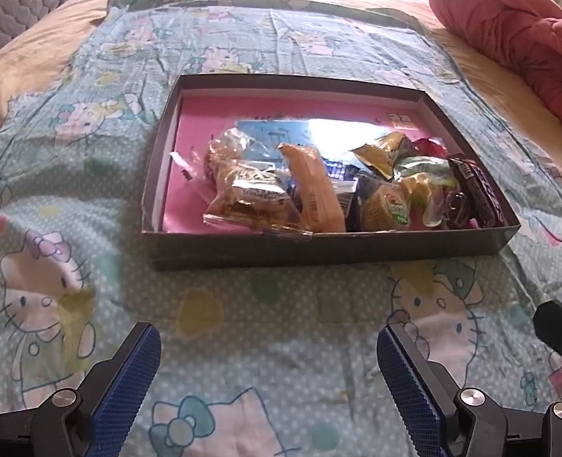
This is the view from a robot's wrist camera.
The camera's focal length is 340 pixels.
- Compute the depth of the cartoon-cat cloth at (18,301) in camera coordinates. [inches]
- ~7.0 in
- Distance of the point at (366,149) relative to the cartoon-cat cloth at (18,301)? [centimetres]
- ~28.5 cm
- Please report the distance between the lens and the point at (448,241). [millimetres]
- ~237 mm
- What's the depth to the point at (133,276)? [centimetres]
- ~20.2 cm
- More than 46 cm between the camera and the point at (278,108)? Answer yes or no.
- no
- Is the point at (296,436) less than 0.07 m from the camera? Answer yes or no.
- no
